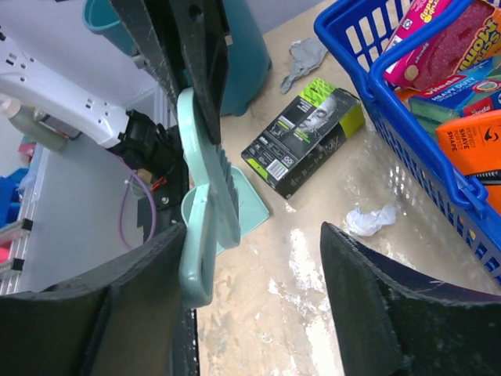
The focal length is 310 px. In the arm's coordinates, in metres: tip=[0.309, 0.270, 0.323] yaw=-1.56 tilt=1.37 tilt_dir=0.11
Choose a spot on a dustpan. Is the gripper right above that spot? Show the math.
Dustpan: pixel (223, 207)
Where the gripper would land: (358, 303)
Offset right in the image ≈ -0.040 m
Offset up in the image ≈ 0.033 m
Image right, in the arm's axes = (cos(yaw), sin(yaw)) = (cos(-1.56), sin(-1.56)) = (0.011, -1.000)
Image up, in the arm's axes = (-sin(yaw), cos(yaw)) = (1.000, 0.011)
Move = offset right × image right + offset up × image up = -0.040 × (0.011, -1.000) + 0.033 × (1.000, 0.011) = (0.033, 0.040) m
New position = tip + move = (0.309, 0.270) + (0.033, 0.040) = (0.342, 0.310) m
Length of the move = √(0.033² + 0.040²) = 0.052 m
Lined up (within 0.02 m)? 0.052 ≥ 0.02, so no
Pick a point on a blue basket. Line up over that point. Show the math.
Blue basket: pixel (345, 23)
Where the gripper would land: (358, 303)
Offset right in the image ≈ 0.058 m (measured in the arm's xy plane; from this camera angle, the point appears left of the landing spot)
Offset up in the image ≈ 0.270 m
Image right, in the arm's axes = (cos(yaw), sin(yaw)) = (cos(-1.56), sin(-1.56)) = (0.011, -1.000)
Image up, in the arm's axes = (-sin(yaw), cos(yaw)) = (1.000, 0.011)
Move = offset right × image right + offset up × image up = 0.058 × (0.011, -1.000) + 0.270 × (1.000, 0.011) = (0.271, -0.055) m
New position = tip + move = (0.309, 0.270) + (0.271, -0.055) = (0.580, 0.215) m
Length of the move = √(0.271² + (-0.055)²) = 0.277 m
Lined up before moving (within 0.02 m)? 0.277 ≥ 0.02, so no
